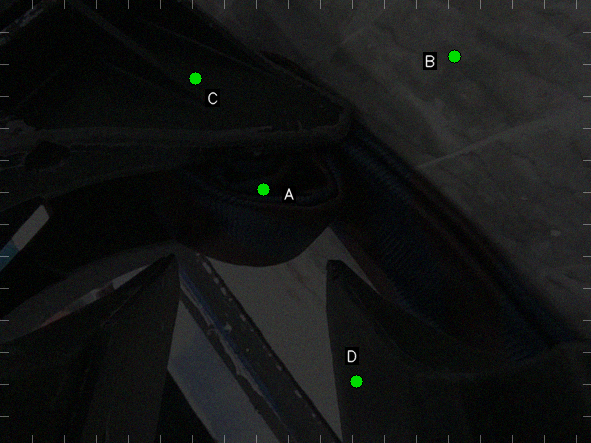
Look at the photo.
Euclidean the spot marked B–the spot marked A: 5.9 cm
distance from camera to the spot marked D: 9.0 cm
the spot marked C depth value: 12.7 cm
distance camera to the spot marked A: 13.2 cm
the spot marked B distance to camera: 10.7 cm
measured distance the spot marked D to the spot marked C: 8.8 cm
